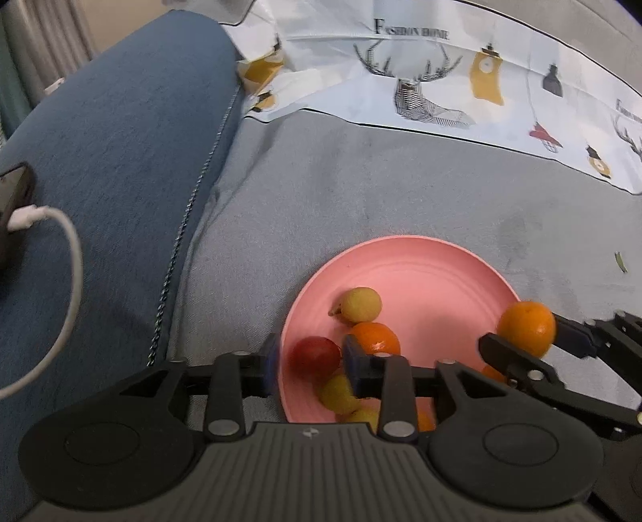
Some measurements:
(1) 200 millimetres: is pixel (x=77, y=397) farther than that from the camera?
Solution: no
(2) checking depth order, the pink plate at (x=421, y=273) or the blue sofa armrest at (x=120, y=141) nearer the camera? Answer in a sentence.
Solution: From the camera's viewpoint, the closer of the pink plate at (x=421, y=273) and the blue sofa armrest at (x=120, y=141) is the blue sofa armrest.
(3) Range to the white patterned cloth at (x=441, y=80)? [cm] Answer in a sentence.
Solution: From the viewpoint of this photo, the white patterned cloth at (x=441, y=80) is 39.2 centimetres away.
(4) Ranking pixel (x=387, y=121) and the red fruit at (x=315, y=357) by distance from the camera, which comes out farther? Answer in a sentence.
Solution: When pixel (x=387, y=121) and the red fruit at (x=315, y=357) are compared by camera distance, the farther is pixel (x=387, y=121).
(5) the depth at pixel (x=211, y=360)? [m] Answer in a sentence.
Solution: In this image, the depth of pixel (x=211, y=360) is roughly 0.193 metres.
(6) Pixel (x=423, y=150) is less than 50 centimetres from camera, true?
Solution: yes
